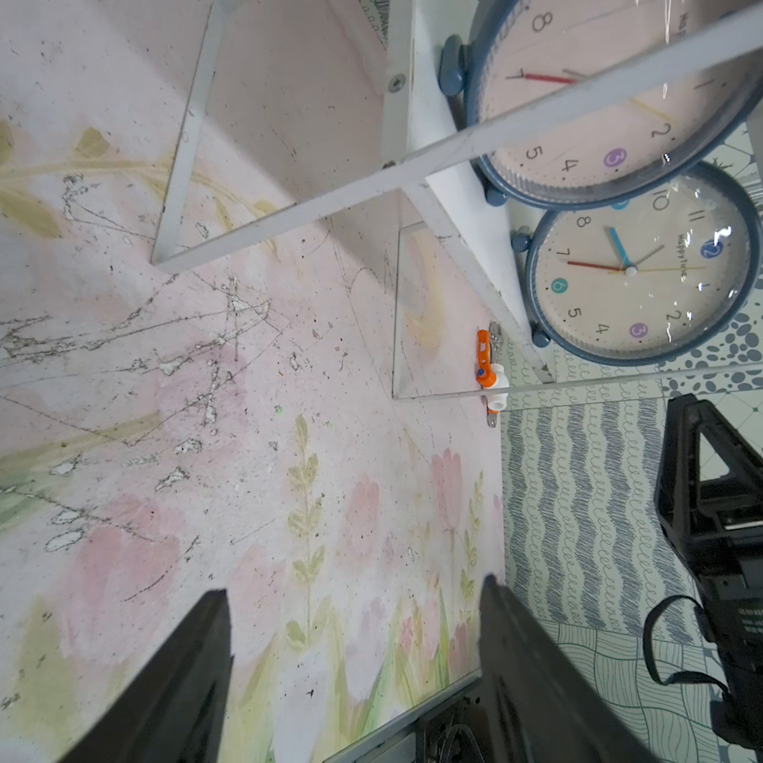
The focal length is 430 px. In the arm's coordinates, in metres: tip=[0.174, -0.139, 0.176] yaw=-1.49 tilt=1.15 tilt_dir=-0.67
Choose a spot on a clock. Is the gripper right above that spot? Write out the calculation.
Clock: at (545, 43)
Going straight down, the gripper lands at: (32, 557)
Offset right in the picture ≈ 0.073 m
Offset up in the picture ≈ 0.194 m
Picture right, in the arm's axes = (cos(yaw), sin(yaw)) = (cos(-1.49), sin(-1.49)) = (0.081, -0.997)
Picture up, in the arm's axes = (-sin(yaw), cos(yaw)) = (0.997, 0.081)
Move = offset right × picture right + offset up × picture up = 0.073 × (0.081, -0.997) + 0.194 × (0.997, 0.081) = (0.199, -0.057) m
New position = tip + move = (0.174, -0.139) + (0.199, -0.057) = (0.373, -0.196) m
Length of the move = √(0.199² + (-0.057)²) = 0.207 m
Lined up (within 0.02 m)? 0.207 ≥ 0.02, so no
